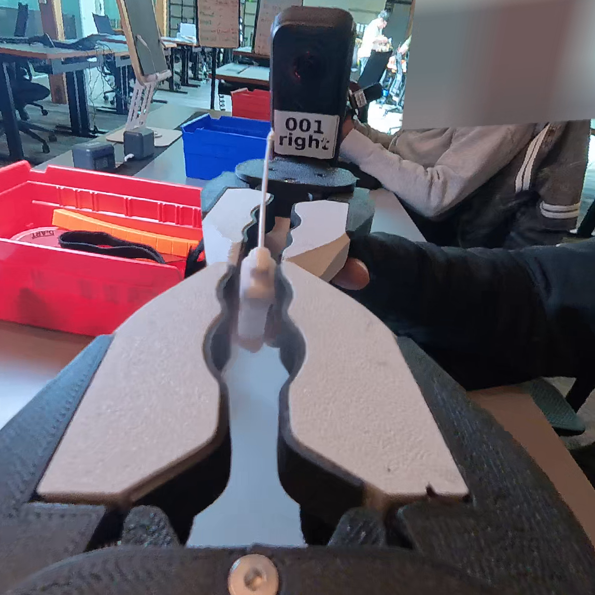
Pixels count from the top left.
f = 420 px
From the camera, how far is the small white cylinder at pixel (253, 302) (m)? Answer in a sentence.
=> The small white cylinder at pixel (253, 302) lies at roughly 0.148 meters from the camera.
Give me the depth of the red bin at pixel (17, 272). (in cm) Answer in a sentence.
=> The red bin at pixel (17, 272) sits 35.3 centimeters from the camera.
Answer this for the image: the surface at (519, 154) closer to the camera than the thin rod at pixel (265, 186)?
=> Nope.
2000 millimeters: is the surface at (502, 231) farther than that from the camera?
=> Nope.
